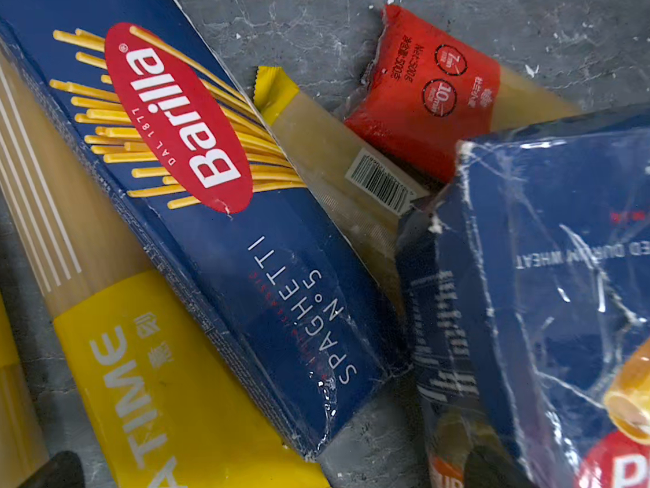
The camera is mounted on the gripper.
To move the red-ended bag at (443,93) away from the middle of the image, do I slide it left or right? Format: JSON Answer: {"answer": "right"}
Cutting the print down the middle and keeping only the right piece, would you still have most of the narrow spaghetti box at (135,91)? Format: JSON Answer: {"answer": "no"}
